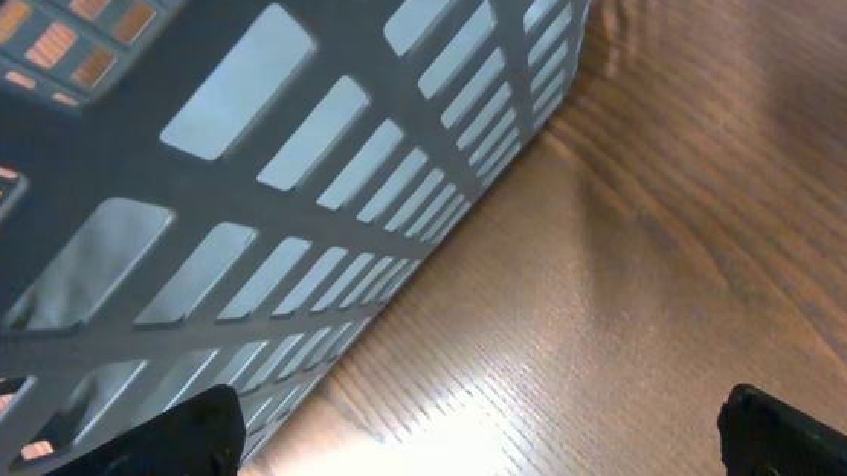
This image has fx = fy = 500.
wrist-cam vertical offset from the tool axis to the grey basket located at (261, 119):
up: 0.055 m
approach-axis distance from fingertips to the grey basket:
0.010 m
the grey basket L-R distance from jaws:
left: 0.034 m
